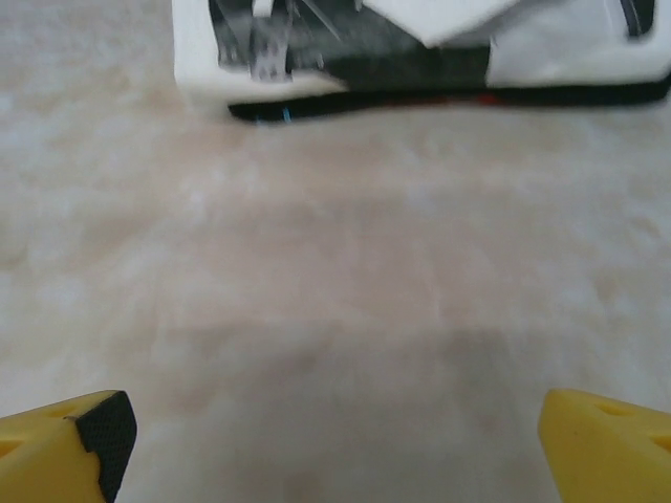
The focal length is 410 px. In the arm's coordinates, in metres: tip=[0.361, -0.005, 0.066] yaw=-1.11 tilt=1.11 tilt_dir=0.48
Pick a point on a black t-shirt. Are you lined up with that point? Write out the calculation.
Black t-shirt: pixel (419, 101)
Spot straight below the gripper: (342, 464)
Gap right in the image ≈ 0.051 m
Gap up in the image ≈ 0.205 m
Image right, in the arm's axes = (cos(yaw), sin(yaw)) = (cos(-1.11), sin(-1.11)) = (0.445, -0.896)
Image up, in the arm's axes = (-sin(yaw), cos(yaw)) = (0.896, 0.445)
Move = gap right * image right + gap up * image up = 0.051 * (0.445, -0.896) + 0.205 * (0.896, 0.445) = (0.206, 0.046) m
Target = tip + move = (0.361, -0.005) + (0.206, 0.046) = (0.567, 0.041) m
Distance to move = sqrt(0.206^2 + 0.046^2) = 0.211 m
Lined up (within 0.02 m)? 0.211 >= 0.02, so no
